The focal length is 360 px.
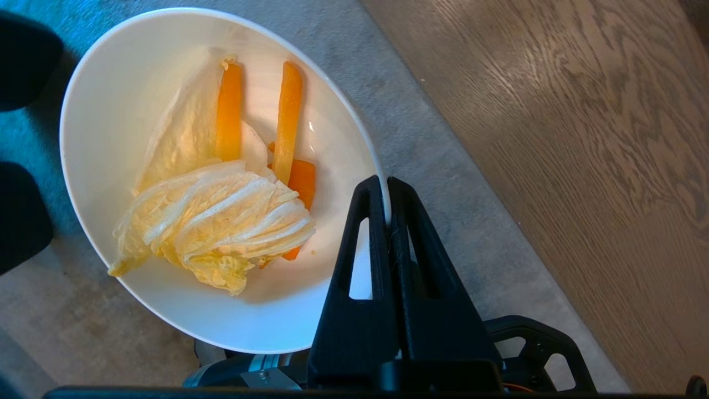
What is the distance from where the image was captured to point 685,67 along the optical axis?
62.9 cm

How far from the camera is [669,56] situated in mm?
628

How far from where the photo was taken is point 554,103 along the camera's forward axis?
682mm

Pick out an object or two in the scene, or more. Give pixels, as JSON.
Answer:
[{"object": "dish", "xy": [138, 72]}, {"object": "scraps", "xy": [221, 210]}]

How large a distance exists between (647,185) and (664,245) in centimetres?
13.8

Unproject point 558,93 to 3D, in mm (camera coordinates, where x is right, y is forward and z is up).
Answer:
(383, 675, 207)

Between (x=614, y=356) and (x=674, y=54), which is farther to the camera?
(x=614, y=356)

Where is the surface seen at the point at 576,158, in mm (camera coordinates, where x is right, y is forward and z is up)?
(438, 708, 88)

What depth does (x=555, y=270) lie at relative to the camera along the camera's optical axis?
80.7cm

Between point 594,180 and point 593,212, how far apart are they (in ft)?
0.23

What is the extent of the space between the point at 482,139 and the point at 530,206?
0.18 metres

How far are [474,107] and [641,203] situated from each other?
38.7 centimetres

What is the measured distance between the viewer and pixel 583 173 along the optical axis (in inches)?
28.14

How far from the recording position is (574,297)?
31.54 inches

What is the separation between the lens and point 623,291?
794mm

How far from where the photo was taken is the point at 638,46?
630 millimetres
